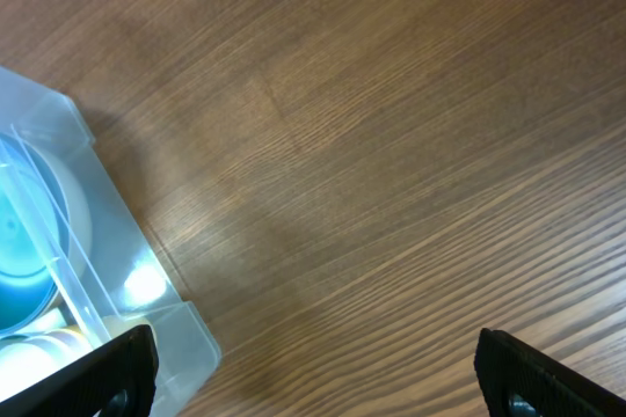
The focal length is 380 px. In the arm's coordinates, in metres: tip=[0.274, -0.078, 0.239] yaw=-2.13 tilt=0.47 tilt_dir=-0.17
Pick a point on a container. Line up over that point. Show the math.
Container: pixel (21, 117)
Spot straight below the gripper: (379, 246)
Error right in the picture ≈ -0.302 m
Error up in the picture ≈ 0.113 m
Picture right, in the arm's axes = (cos(yaw), sin(yaw)) = (cos(-2.13), sin(-2.13)) = (-0.531, -0.848)
Picture up, in the arm's axes = (-sin(yaw), cos(yaw)) = (0.848, -0.531)
Move = error right * picture right + error up * picture up = -0.302 * (-0.531, -0.848) + 0.113 * (0.848, -0.531) = (0.256, 0.196) m
Goal = tip + move = (0.274, -0.078) + (0.256, 0.196) = (0.530, 0.118) m
Length of the move = sqrt(0.256^2 + 0.196^2) = 0.322 m
Lined up before moving (within 0.02 m)? 0.322 >= 0.02, so no
